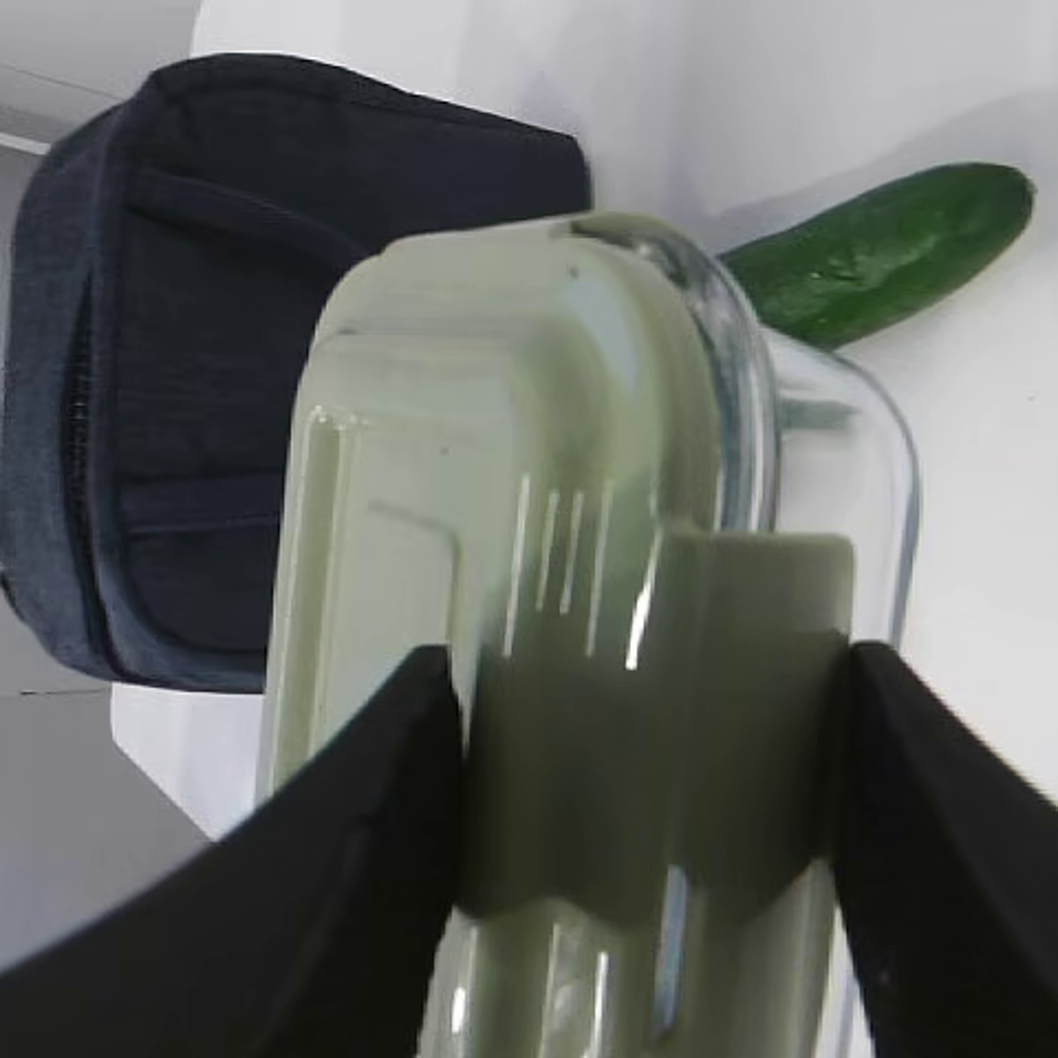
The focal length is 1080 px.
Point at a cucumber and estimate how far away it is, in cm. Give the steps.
Pixel: (838, 276)
Endpoints: (864, 193), (916, 312)
Size in pixels = √((916 − 864)² + (312 − 193)²) = 130 px
Physical size ≈ 3.8 cm
Depth = focal length × physical size ÷ size in pixels = 1080 × 3.8 ÷ 130 = 31.6 cm
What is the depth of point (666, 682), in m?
0.10
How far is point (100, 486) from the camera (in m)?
0.32
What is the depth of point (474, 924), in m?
0.11
